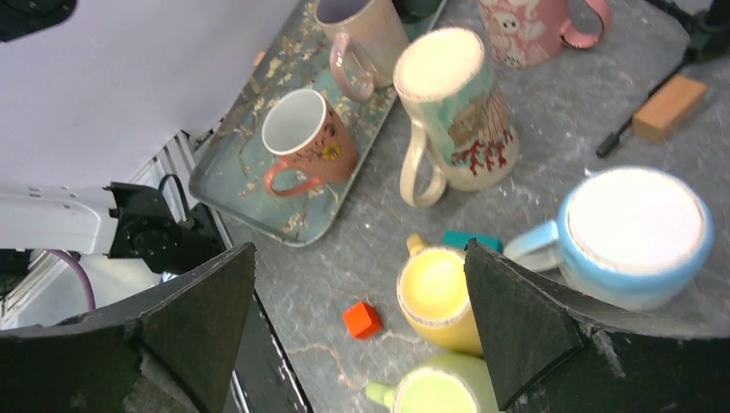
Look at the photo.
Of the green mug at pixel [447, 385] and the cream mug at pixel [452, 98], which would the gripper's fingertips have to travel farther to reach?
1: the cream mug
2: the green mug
1: the cream mug

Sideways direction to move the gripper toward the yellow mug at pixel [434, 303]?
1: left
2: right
2: right

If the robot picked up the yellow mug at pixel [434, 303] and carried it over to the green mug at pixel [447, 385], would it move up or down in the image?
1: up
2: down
2: down

